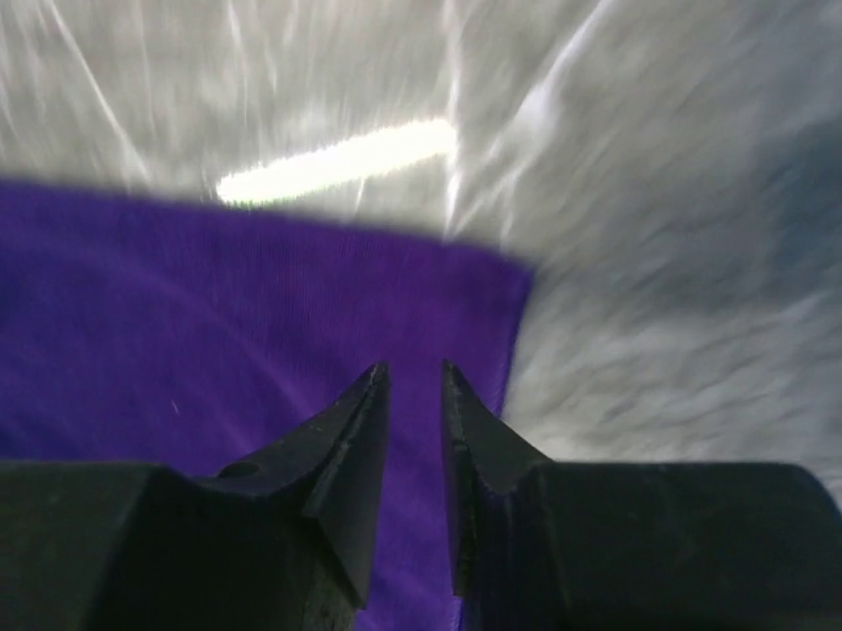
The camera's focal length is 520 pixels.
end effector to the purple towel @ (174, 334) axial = 0.050 meters
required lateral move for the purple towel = left
